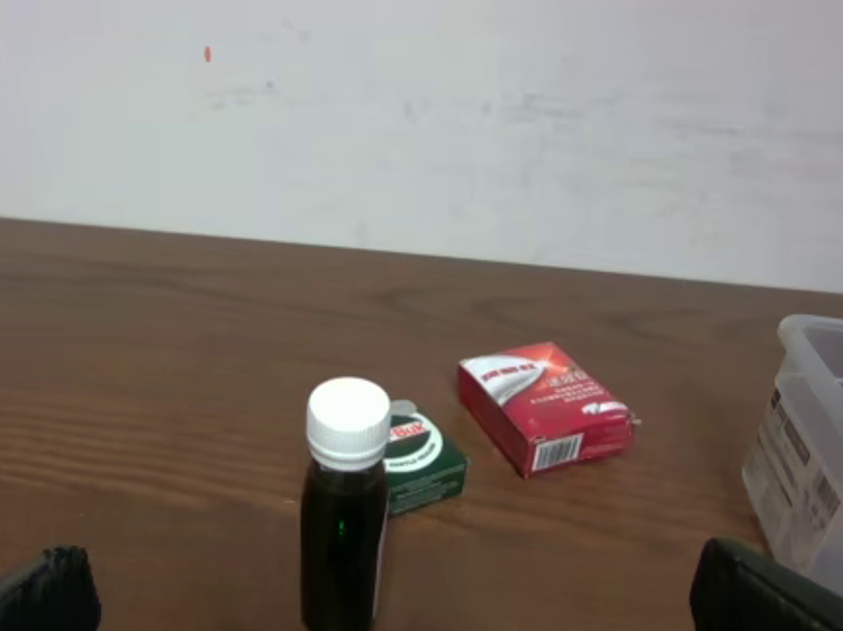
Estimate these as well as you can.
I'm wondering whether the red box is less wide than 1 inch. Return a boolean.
false
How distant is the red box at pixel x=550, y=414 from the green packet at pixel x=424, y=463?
3.2 inches
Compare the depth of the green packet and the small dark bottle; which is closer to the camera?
the small dark bottle
